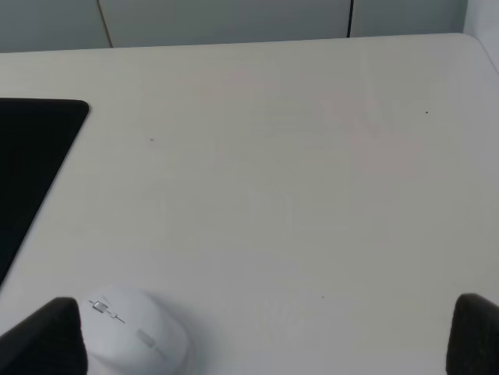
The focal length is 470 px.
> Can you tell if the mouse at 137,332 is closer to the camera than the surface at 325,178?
Yes
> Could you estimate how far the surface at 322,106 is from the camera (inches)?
21.9
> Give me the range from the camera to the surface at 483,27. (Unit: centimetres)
64.4
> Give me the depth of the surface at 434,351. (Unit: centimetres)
37.0
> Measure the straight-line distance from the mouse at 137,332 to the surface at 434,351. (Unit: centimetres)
22.6
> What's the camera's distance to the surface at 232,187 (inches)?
18.9
